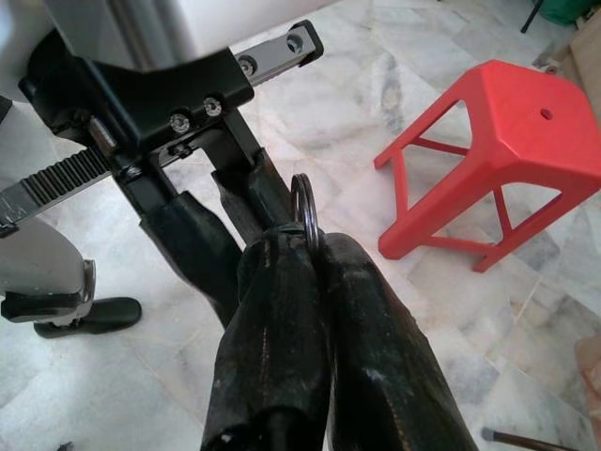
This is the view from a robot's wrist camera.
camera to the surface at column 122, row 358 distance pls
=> ~0.732 m
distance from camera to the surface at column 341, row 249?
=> ~0.078 m
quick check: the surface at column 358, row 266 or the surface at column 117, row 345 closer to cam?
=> the surface at column 358, row 266
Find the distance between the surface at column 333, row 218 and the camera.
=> ~0.998 m
